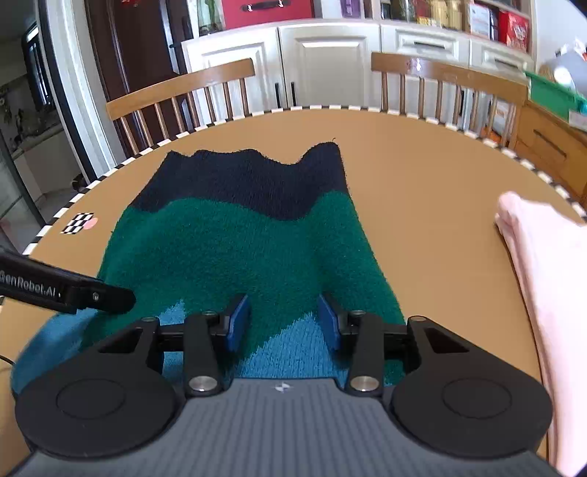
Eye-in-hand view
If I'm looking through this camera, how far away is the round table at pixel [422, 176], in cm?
31.8 cm
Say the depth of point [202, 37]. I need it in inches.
37.0 in
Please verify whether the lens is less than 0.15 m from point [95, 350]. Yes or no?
yes
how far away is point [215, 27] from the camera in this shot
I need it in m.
1.010 m
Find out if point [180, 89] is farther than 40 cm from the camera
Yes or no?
yes
